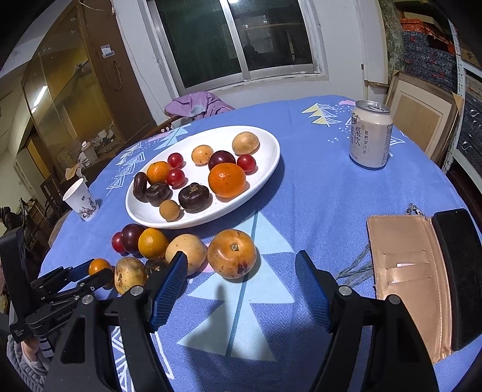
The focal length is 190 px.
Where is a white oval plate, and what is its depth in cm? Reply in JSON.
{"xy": [196, 219], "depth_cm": 18.3}
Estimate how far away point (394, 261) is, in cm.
12.3
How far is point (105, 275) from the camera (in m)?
0.17
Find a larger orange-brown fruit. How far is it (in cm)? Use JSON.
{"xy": [231, 253], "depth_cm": 15.1}
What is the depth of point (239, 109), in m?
0.51
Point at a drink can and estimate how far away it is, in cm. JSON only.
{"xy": [370, 136], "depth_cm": 18.7}
